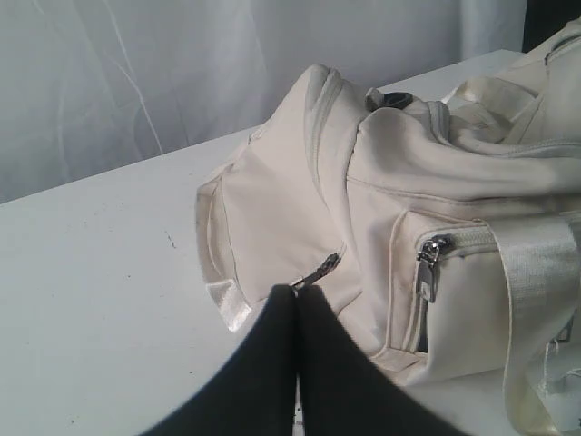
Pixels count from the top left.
Input: Pulling the bag @ (430, 217) to centre it in the picture: is the trailing edge its right or left side?
Output: Right
Input: Which side of the frame should the arm head for if it wants to avoid the cream webbing handle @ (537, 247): left or right?
Output: Left
